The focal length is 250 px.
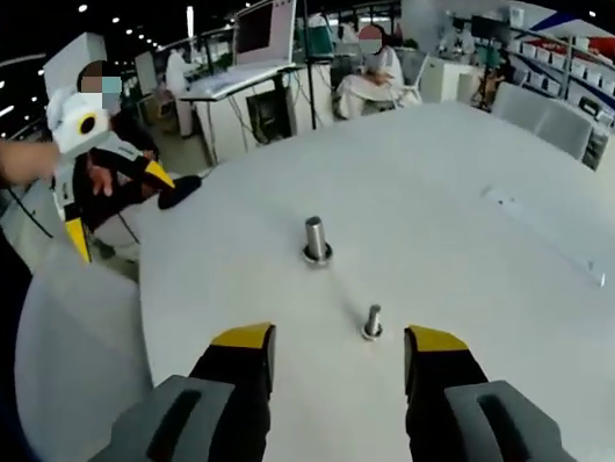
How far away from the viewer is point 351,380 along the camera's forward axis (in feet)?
0.655

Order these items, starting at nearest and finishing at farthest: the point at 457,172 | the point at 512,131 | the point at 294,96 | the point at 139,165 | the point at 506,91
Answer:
1. the point at 139,165
2. the point at 457,172
3. the point at 512,131
4. the point at 506,91
5. the point at 294,96

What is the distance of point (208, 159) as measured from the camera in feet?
7.858

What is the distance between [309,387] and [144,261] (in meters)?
0.328

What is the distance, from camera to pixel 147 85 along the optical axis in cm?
322.5

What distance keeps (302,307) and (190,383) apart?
209mm

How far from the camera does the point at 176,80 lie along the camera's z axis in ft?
8.622

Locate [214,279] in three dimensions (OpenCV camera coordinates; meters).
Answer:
(-0.126, 0.065, 0.311)

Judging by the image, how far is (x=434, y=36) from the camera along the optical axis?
2.730 meters

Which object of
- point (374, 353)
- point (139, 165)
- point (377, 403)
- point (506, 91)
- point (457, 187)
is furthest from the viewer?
point (506, 91)

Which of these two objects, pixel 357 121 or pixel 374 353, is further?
pixel 357 121

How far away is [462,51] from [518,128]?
3.450 meters

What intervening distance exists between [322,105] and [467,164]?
1.902m

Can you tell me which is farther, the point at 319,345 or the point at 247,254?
the point at 247,254

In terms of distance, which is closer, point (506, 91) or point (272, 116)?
point (506, 91)

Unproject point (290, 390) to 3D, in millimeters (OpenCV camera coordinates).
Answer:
(-19, 152, 200)

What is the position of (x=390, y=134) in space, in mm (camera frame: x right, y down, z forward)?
(208, -247, 568)

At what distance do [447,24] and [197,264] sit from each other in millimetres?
4610

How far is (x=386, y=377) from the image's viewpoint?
0.194 meters

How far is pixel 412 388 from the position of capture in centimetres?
7.2

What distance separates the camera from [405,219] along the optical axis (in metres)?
0.342

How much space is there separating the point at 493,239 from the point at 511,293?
9.4 centimetres

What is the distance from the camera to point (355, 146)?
531mm
